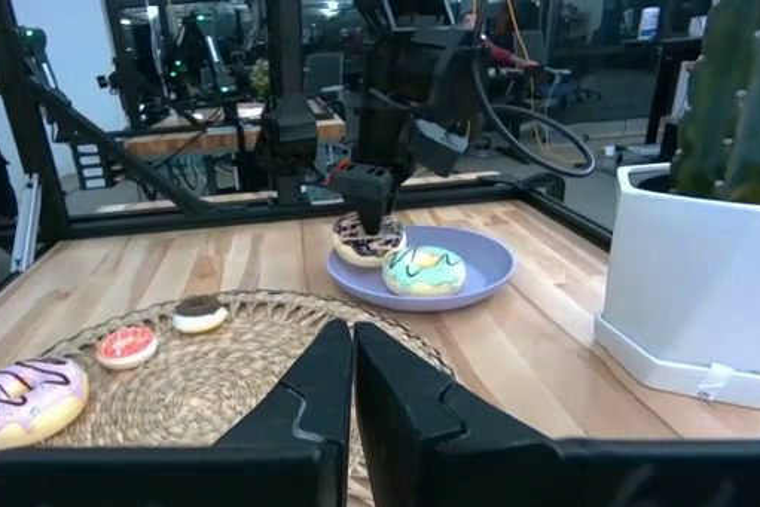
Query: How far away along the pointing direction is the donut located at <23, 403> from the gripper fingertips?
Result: 6.9 inches
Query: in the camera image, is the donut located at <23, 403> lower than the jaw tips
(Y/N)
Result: Y
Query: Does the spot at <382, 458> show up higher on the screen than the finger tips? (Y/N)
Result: N
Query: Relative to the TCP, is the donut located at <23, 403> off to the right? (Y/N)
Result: N
